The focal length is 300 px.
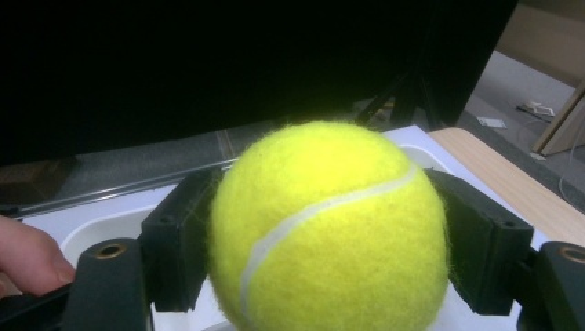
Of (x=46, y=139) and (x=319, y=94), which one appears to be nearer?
(x=46, y=139)

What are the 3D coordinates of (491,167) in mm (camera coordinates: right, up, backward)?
(284, -3, -423)

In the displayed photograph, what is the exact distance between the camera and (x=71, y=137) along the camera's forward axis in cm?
107.6

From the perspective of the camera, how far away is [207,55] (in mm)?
1023

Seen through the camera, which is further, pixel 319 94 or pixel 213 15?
pixel 319 94

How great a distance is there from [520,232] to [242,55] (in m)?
1.103

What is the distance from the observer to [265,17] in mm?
994

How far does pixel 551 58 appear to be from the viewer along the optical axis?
4.322 ft

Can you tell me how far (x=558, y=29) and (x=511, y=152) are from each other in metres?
0.553

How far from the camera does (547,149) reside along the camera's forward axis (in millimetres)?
1425

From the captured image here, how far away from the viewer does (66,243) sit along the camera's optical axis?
7.41 inches

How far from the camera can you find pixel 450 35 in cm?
121.3

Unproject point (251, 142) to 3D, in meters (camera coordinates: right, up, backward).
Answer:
(-0.191, 0.107, -1.433)

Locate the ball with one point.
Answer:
(327, 228)

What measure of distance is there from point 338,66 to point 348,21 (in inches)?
7.48

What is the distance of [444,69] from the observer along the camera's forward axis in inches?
51.56

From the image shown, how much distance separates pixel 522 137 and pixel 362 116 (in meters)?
0.882
